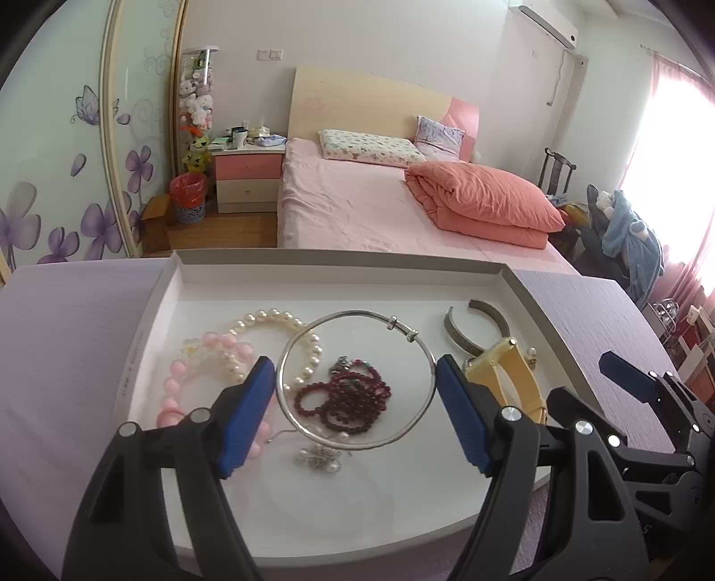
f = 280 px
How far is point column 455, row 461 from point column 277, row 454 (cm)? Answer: About 10.8 cm
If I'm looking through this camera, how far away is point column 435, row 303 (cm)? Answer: About 24.5 cm
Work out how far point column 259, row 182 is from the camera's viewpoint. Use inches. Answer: About 62.5 in
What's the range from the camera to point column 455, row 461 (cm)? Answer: About 14.0 cm
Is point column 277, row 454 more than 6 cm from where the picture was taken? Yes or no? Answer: Yes
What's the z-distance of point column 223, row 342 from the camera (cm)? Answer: About 15.7 cm
